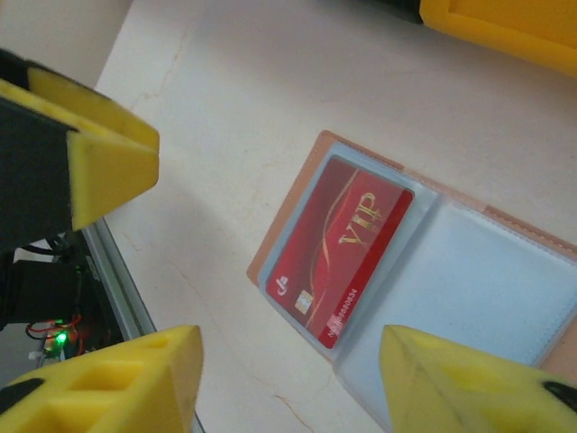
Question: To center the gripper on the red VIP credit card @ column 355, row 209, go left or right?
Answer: Right.

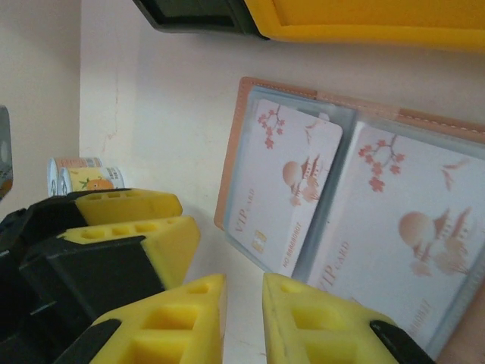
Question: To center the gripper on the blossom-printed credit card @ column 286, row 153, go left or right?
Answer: Right.

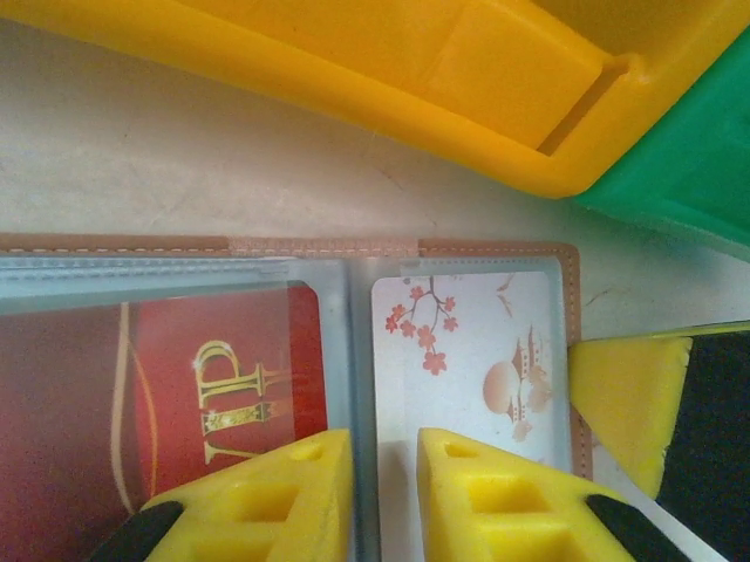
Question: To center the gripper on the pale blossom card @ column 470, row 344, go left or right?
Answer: Right.

